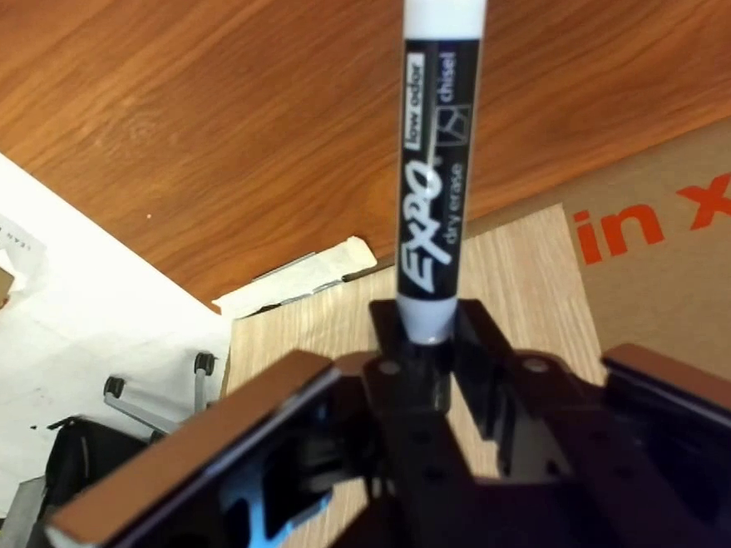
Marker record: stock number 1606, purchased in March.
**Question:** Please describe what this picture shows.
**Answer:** A gripper with dark fingers is holding an Expo dry erase marker upright in the photo. Behind it are wood-grain surfaces and a piece of brown cardboard with red lettering. Part of a white floor with some wheeled legs shows at the left.

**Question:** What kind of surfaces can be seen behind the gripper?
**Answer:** There are brown and lighter wood-grain surfaces, with a white floor off to the left.

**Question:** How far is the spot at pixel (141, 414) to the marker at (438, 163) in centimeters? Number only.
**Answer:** 202.4

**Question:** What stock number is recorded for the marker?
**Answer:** 1606

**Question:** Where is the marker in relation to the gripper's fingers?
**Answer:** Between the gripper's fingers

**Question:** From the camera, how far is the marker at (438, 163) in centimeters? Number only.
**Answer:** 13.5

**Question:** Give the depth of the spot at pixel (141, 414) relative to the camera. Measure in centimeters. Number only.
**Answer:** 195.3

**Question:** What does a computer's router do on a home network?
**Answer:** It passes data between the devices on the home network and the internet.

